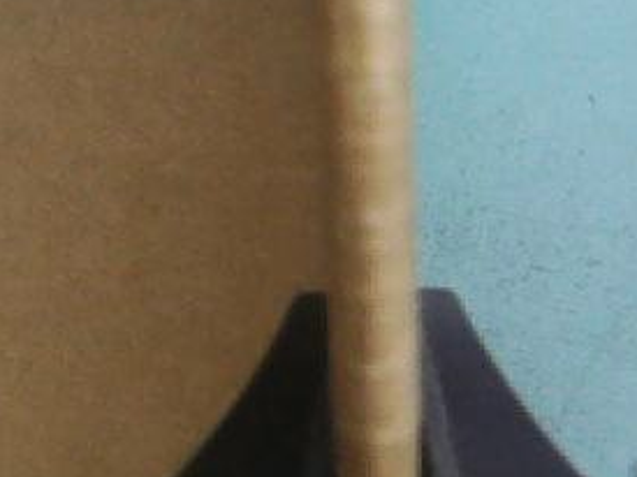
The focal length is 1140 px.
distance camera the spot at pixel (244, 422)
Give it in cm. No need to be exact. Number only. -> 9
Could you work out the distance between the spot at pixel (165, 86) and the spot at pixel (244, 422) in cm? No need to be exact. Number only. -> 9
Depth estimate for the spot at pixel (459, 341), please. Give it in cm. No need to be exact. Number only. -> 11
